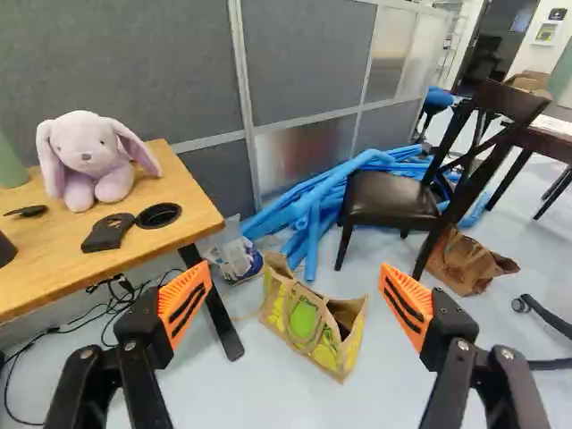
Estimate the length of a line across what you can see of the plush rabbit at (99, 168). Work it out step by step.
True size ~ 19.1 cm
Edge pixels: (83, 111), (109, 202)
Size in pixels = sqrt((109 - 83)**2 + (202 - 111)**2) = 95 px
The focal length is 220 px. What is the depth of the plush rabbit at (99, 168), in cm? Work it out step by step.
Depth = focal length * true size / size in pixels = 220 * 19.1 / 95 = 44.2 cm
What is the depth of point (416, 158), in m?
1.870
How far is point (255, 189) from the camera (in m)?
1.261
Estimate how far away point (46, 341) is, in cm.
92.2
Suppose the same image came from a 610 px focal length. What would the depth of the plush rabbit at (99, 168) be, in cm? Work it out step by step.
Depth = focal length * true size / size in pixels = 610 * 19.1 / 95 = 122.6 cm
